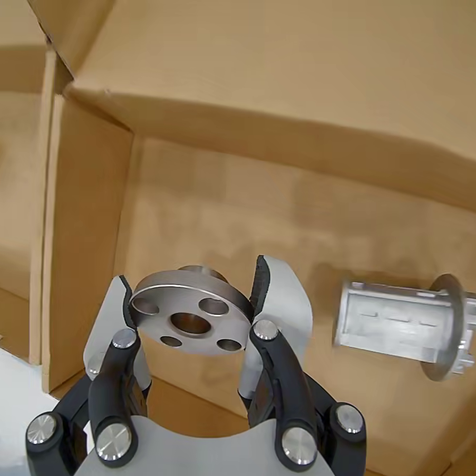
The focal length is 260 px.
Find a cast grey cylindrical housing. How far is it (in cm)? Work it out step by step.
Pixel: (407, 327)
Opposite edges: (340, 298), (472, 336)
Size in pixels = √((472 − 340)² + (336 − 298)²) = 137 px
Real size ≈ 6.5 cm
Depth = focal length × real size ÷ size in pixels = 260 × 6.5 ÷ 137 = 12.3 cm
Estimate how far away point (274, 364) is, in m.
0.07
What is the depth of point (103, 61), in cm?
13.9
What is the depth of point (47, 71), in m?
0.14
